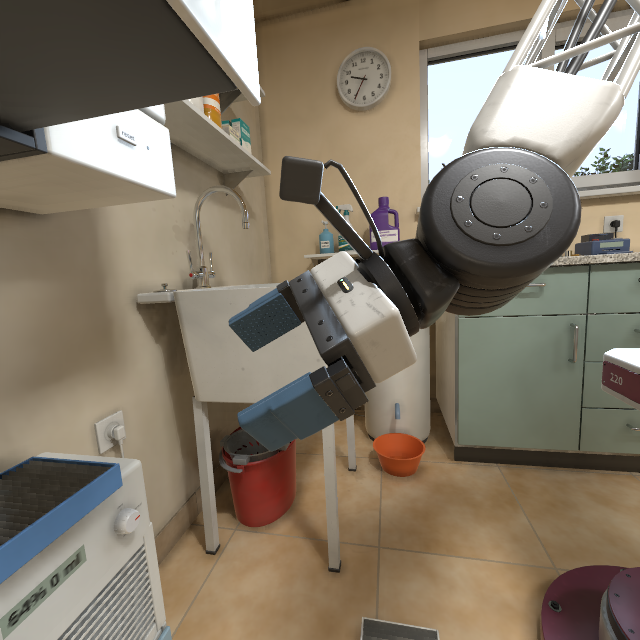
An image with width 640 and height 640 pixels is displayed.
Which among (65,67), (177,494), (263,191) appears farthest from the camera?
(263,191)

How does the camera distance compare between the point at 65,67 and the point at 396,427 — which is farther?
the point at 396,427

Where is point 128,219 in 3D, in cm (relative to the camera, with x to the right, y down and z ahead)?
(-56.5, -29.6, 94.2)

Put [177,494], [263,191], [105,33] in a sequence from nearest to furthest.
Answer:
[105,33] → [177,494] → [263,191]

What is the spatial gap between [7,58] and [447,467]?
167.7cm

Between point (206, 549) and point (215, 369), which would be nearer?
point (215, 369)

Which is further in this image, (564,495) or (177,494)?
(564,495)

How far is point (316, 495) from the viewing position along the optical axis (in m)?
1.298

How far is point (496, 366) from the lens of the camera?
131.1cm

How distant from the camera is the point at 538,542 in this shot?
3.348 ft

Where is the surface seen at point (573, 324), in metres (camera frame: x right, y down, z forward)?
(0.962, 0.017, 1.212)

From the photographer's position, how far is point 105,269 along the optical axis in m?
0.861

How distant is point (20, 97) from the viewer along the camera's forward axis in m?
0.306

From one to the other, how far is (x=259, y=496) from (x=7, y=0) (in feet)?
4.050

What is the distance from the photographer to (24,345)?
2.183 feet

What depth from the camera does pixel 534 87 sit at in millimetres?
212

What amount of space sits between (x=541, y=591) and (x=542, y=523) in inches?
11.03

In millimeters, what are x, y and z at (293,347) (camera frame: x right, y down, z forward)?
(-73, 75, 876)

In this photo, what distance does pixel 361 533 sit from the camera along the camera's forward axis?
1.095 metres

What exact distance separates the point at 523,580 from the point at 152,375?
1.247 meters

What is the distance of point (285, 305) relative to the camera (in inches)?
10.80

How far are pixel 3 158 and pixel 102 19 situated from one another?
301 mm

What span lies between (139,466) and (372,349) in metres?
0.603
